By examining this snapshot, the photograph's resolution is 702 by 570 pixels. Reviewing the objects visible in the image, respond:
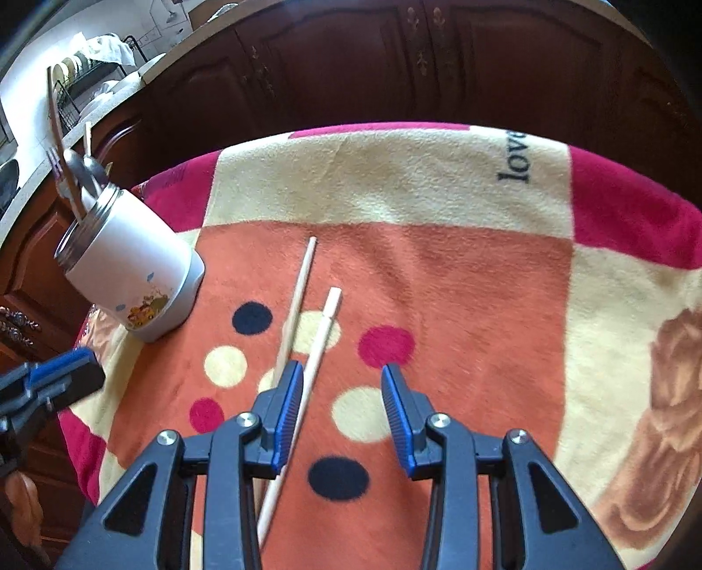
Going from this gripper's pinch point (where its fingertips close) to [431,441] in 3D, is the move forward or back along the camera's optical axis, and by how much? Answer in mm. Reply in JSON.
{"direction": "back", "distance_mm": 56}

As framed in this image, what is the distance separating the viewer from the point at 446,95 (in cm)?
39.1

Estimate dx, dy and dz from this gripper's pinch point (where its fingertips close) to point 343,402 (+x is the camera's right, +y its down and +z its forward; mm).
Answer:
(2, 22, 16)

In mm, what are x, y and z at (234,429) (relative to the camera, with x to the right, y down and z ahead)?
(-32, 40, 72)

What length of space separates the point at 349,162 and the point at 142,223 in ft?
0.569

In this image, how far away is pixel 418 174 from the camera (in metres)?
0.175

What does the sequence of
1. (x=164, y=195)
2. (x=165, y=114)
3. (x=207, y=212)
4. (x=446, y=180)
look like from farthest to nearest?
(x=165, y=114)
(x=164, y=195)
(x=207, y=212)
(x=446, y=180)

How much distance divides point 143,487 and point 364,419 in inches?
4.48

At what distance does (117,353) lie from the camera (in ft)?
0.726

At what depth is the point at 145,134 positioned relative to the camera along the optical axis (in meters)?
0.565

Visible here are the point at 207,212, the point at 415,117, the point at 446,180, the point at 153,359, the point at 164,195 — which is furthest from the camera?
the point at 415,117

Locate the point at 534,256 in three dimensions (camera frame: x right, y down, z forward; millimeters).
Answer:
(130, -29, 142)

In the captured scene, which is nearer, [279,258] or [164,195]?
[279,258]

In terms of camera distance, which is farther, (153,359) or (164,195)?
(164,195)

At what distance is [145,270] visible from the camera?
0.553 ft

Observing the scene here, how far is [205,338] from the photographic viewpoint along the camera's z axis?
0.196 meters

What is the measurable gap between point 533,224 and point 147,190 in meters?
0.491

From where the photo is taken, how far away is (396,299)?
167 mm

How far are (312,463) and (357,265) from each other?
0.437ft

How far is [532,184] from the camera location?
141 millimetres

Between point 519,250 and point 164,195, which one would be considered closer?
point 519,250

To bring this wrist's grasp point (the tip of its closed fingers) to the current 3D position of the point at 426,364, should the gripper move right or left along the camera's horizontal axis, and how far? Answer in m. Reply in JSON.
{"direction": "right", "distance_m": 0.048}

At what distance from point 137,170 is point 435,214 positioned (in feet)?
2.899

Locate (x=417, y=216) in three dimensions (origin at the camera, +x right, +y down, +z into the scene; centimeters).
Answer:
(5.5, -5.9, 17.7)

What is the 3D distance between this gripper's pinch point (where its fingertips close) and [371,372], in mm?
28

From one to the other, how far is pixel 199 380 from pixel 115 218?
5.51 inches

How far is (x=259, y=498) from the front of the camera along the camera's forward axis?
124 millimetres
